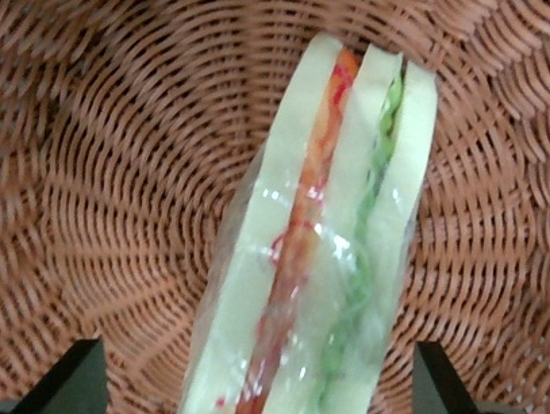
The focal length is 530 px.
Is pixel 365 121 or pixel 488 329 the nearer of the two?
pixel 365 121

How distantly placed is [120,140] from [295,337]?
5.26 inches

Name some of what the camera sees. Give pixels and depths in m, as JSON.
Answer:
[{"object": "sandwich", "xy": [312, 280], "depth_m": 0.143}]

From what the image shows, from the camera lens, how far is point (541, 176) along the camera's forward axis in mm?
193

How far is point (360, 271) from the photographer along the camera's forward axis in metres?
0.147

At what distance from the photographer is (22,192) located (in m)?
0.246

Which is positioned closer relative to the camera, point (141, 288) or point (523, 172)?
point (523, 172)

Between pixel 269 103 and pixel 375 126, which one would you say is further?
pixel 269 103

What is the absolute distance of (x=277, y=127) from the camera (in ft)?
0.530

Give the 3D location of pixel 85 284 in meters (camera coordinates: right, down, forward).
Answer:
(-0.090, 0.037, 0.257)

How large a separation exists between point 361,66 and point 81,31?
119 millimetres

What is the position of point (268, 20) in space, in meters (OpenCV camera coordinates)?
(-0.002, -0.072, 0.200)

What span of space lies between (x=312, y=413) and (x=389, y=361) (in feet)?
0.359

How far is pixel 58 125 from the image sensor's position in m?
0.235

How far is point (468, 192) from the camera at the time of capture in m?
0.203

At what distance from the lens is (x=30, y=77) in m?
0.219

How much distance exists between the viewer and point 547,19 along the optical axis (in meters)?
0.152

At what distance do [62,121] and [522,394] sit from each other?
0.226m
